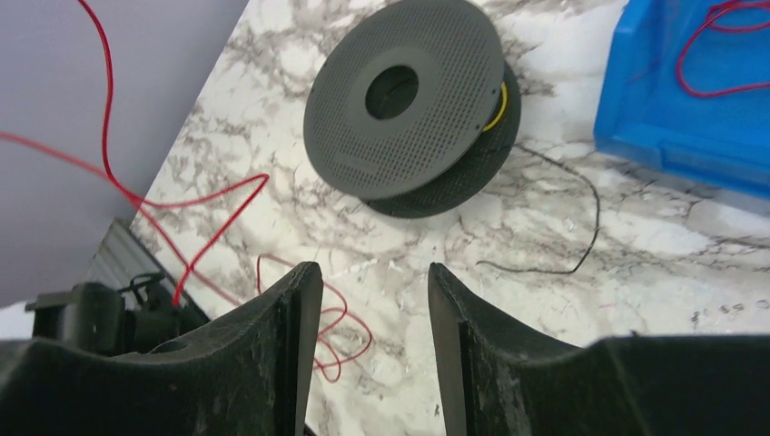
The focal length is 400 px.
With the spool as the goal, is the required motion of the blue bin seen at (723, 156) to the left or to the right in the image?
Left
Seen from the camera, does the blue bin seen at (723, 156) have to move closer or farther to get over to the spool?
Farther
